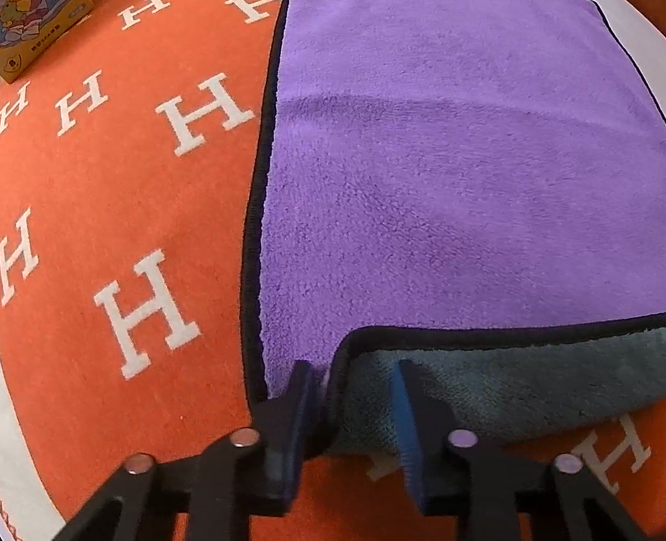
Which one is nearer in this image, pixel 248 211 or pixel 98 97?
pixel 248 211

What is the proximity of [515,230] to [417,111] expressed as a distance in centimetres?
7.3

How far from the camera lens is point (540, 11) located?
0.187 meters

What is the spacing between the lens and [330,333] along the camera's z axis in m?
0.131

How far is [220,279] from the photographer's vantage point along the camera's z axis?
0.145 m

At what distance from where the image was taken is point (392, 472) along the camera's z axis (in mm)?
122

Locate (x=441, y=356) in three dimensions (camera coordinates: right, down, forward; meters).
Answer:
(0.038, 0.030, 0.117)

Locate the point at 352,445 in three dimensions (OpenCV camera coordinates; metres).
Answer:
(0.007, 0.061, 0.114)

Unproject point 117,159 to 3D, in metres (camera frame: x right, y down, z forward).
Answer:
(-0.122, -0.063, 0.166)

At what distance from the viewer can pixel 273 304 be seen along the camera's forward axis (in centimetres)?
13.6

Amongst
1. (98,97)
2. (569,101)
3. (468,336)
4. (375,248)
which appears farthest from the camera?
(98,97)

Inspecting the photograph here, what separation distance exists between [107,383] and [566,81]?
0.309 meters

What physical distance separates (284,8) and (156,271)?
7.27 inches

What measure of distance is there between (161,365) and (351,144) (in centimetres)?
12.9

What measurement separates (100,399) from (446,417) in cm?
15.0

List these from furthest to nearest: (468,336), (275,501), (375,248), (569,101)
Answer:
1. (569,101)
2. (375,248)
3. (468,336)
4. (275,501)

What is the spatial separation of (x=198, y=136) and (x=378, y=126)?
9.1 cm

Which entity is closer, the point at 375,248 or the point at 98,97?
the point at 375,248

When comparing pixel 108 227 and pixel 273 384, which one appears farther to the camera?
pixel 108 227

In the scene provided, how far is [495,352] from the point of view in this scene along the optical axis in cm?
11.8

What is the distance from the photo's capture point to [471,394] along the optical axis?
0.375ft

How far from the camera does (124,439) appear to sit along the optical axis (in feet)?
0.419

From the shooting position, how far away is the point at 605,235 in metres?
0.138
